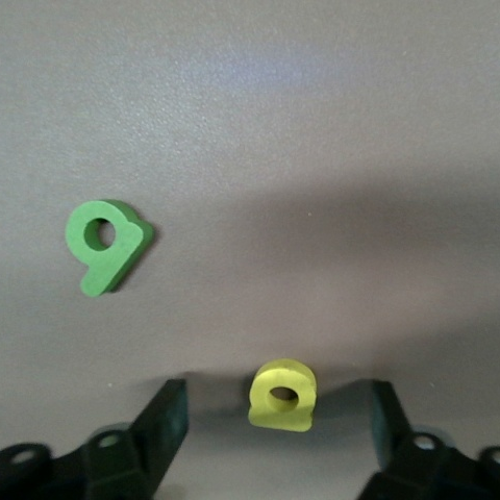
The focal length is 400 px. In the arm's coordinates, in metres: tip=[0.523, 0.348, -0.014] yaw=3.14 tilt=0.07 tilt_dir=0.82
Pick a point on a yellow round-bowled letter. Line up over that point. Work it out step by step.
Yellow round-bowled letter: at (281, 393)
Spot straight below the gripper: (282, 398)
Error right in the picture ~ 0.001 m
Error up in the picture ~ 0.007 m
Picture right, in the arm's axes = (cos(yaw), sin(yaw)) = (cos(3.14), sin(3.14)) = (-1.000, 0.002)
Picture up, in the arm's axes = (-sin(yaw), cos(yaw)) = (-0.002, -1.000)
Move = error right * picture right + error up * picture up = 0.001 * (-1.000, 0.002) + 0.007 * (-0.002, -1.000) = (-0.001, -0.007) m
Goal = tip + move = (0.523, 0.348) + (-0.001, -0.007) = (0.522, 0.341) m
Distance to move = sqrt((-0.001)**2 + (-0.007)**2) = 0.007 m
Already lined up (within 0.02 m)? 0.007 < 0.02, so yes
